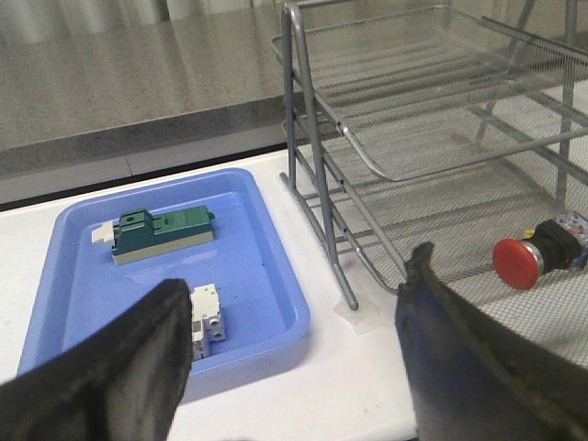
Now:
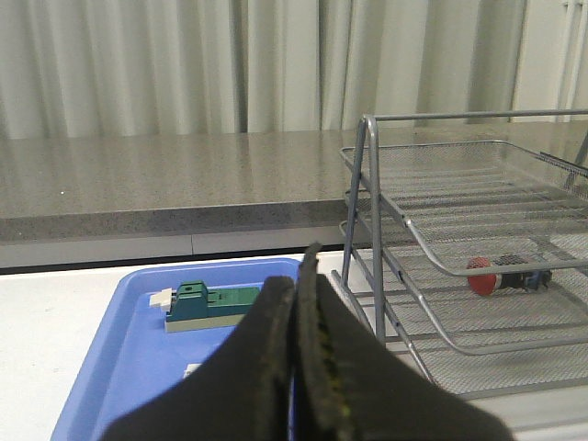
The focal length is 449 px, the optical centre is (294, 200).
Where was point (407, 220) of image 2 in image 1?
[343, 128]
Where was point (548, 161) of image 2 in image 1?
[490, 27]
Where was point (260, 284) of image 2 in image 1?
[208, 198]
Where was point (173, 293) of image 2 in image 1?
[115, 225]
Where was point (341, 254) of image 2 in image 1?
[286, 154]
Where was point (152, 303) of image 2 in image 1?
[94, 240]
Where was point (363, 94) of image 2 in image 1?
out of view
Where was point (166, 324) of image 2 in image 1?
[115, 258]
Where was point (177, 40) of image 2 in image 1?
out of view
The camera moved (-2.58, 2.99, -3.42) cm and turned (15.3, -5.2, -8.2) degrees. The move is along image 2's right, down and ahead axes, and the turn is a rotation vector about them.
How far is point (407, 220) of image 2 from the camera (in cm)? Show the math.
Same point in image 1: (343, 128)
Lens distortion: small
With the camera's turn undone = (343, 128) rotated by (-15.3, 5.2, 8.2) degrees = (386, 259)
Shift in y = 259 - 220 = 39 px
Pixels from centre = 259 - 200 = 59 px
Depth = (focal length * move down - pixels from centre * move ahead) / shift = (449 * 2.99 - 59 * (-3.42)) / 39 = (1342.51 - (-201.78)) / 39 = 1544.29 / 39 = 39.6 cm
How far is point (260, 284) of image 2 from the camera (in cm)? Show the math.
Same point in image 1: (208, 198)
Lens distortion: small
With the camera's turn undone = (208, 198) rotated by (-15.3, 5.2, 8.2) degrees = (240, 310)
Shift in y = 310 - 284 = 26 px
Pixels from centre = 310 - 200 = 110 px
Depth = (focal length * move down - pixels from centre * move ahead) / shift = (449 * 2.99 - 110 * (-3.42)) / 26 = (1342.51 - (-376.2)) / 26 = 1718.71 / 26 = 66.1 cm
